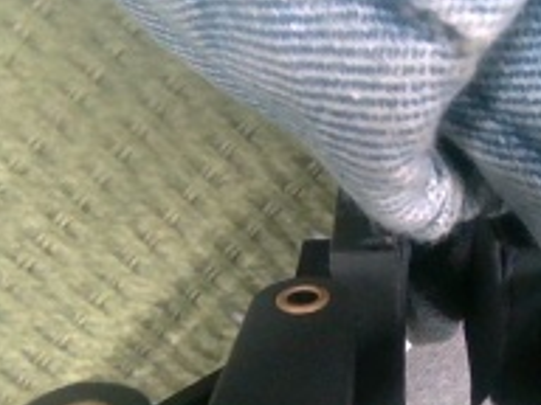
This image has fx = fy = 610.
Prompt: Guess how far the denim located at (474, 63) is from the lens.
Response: 0.064 metres.

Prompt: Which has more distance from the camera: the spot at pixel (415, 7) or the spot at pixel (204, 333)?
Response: The spot at pixel (204, 333).

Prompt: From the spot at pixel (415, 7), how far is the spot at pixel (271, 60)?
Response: 0.018 metres.

